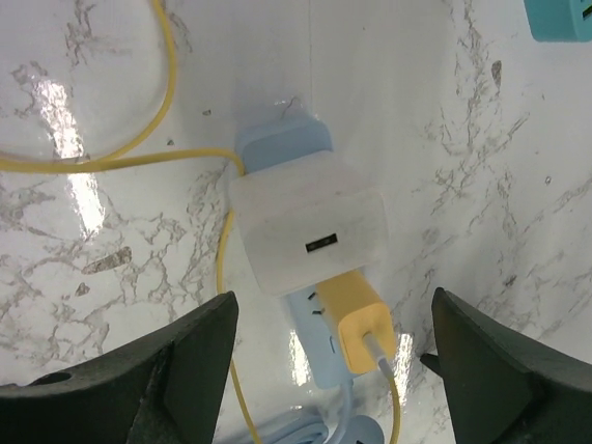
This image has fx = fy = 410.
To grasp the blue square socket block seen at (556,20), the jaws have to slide right.
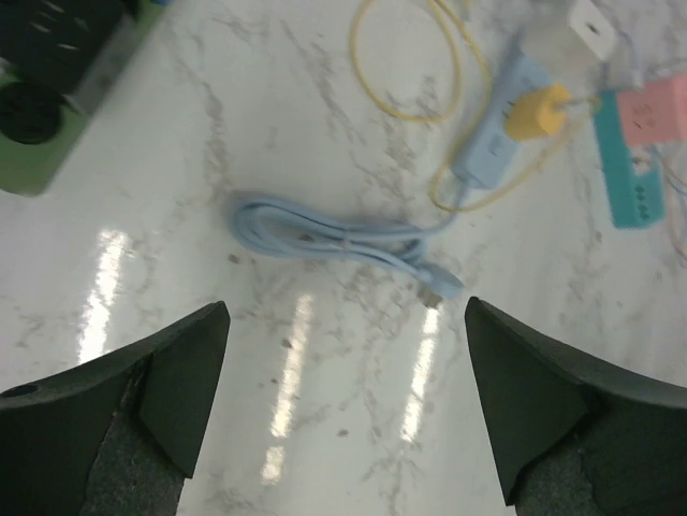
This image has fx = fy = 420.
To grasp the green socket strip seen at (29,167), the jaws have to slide left.
